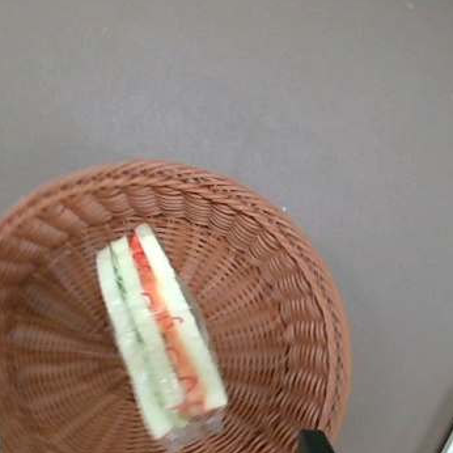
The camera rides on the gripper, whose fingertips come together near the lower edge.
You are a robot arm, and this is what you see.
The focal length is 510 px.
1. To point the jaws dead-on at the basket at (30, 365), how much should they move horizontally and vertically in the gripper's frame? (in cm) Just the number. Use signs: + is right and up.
(-11, -6)
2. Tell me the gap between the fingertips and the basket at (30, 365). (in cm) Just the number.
26
